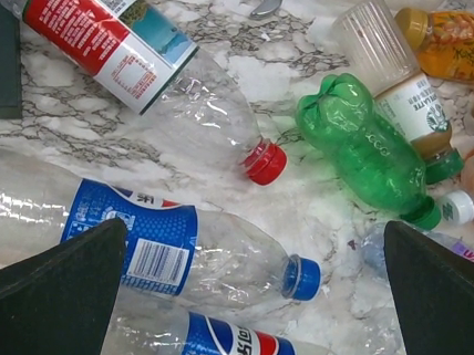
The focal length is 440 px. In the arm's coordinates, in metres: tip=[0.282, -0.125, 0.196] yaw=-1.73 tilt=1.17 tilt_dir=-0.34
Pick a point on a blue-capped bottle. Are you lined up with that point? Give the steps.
Blue-capped bottle: at (12, 204)
Spot straight below the gripper: (183, 257)
Error right in the picture ≈ -0.092 m
Error up in the picture ≈ 0.025 m
Picture right, in the arm's axes = (cos(yaw), sin(yaw)) = (cos(-1.73), sin(-1.73)) = (-0.159, -0.987)
Picture up, in the arm's axes = (-sin(yaw), cos(yaw)) = (0.987, -0.159)
Move = error right · picture right + error up · picture up = -0.092 · (-0.159, -0.987) + 0.025 · (0.987, -0.159) = (0.039, 0.087) m
Target = tip + move = (0.282, -0.125) + (0.039, 0.087) = (0.321, -0.038) m
Length of the move = √(0.039² + 0.087²) = 0.095 m
Lined up (within 0.02 m)? 0.095 ≥ 0.02, so no
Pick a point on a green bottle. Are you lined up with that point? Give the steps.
Green bottle: at (370, 154)
Spot straight below the gripper: (183, 257)
Error right in the picture ≈ 0.140 m
Error up in the picture ≈ 0.082 m
Picture right, in the arm's axes = (cos(yaw), sin(yaw)) = (cos(-1.73), sin(-1.73)) = (-0.159, -0.987)
Picture up, in the arm's axes = (-sin(yaw), cos(yaw)) = (0.987, -0.159)
Move = error right · picture right + error up · picture up = 0.140 · (-0.159, -0.987) + 0.082 · (0.987, -0.159) = (0.059, -0.151) m
Target = tip + move = (0.282, -0.125) + (0.059, -0.151) = (0.341, -0.276) m
Length of the move = √(0.059² + (-0.151)²) = 0.162 m
Lined up (within 0.02 m)? 0.162 ≥ 0.02, so no
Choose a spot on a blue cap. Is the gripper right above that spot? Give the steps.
Blue cap: at (304, 274)
Spot straight below the gripper: (183, 257)
Error right in the picture ≈ 0.087 m
Error up in the picture ≈ -0.008 m
Picture right, in the arm's axes = (cos(yaw), sin(yaw)) = (cos(-1.73), sin(-1.73)) = (-0.159, -0.987)
Picture up, in the arm's axes = (-sin(yaw), cos(yaw)) = (0.987, -0.159)
Move = error right · picture right + error up · picture up = 0.087 · (-0.159, -0.987) + (-0.008) · (0.987, -0.159) = (-0.022, -0.085) m
Target = tip + move = (0.282, -0.125) + (-0.022, -0.085) = (0.260, -0.210) m
Length of the move = √((-0.022)² + (-0.085)²) = 0.088 m
Lined up (within 0.02 m)? 0.088 ≥ 0.02, so no
